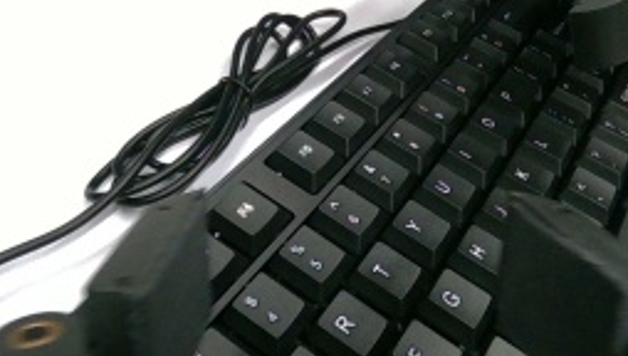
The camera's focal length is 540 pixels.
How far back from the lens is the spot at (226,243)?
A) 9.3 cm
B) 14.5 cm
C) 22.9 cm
B
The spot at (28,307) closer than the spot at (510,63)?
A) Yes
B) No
A
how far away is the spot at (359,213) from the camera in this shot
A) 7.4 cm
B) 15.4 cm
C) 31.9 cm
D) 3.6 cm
B
